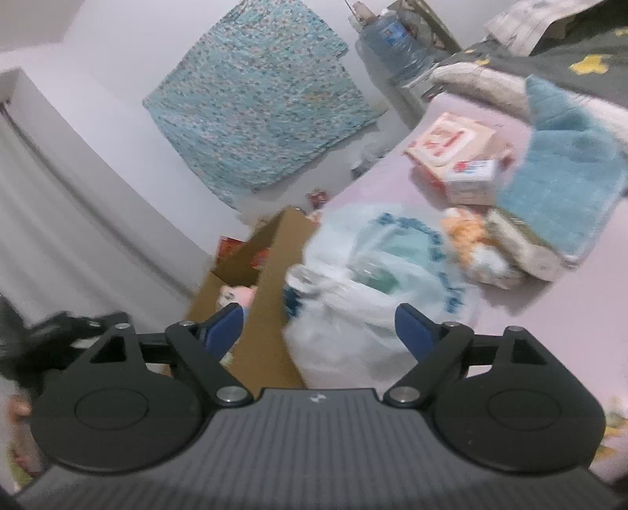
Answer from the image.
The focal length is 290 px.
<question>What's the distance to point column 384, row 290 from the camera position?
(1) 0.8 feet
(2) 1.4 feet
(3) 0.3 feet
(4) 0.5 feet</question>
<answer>(1) 0.8 feet</answer>
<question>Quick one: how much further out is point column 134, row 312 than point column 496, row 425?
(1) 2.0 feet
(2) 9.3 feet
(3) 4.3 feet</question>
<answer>(3) 4.3 feet</answer>
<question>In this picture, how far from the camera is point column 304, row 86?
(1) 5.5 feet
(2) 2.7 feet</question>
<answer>(1) 5.5 feet</answer>
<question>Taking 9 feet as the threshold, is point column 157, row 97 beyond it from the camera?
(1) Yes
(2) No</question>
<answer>(2) No</answer>
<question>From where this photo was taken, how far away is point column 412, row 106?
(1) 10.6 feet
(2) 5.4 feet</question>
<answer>(2) 5.4 feet</answer>
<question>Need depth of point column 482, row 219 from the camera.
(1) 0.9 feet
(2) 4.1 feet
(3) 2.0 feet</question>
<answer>(1) 0.9 feet</answer>
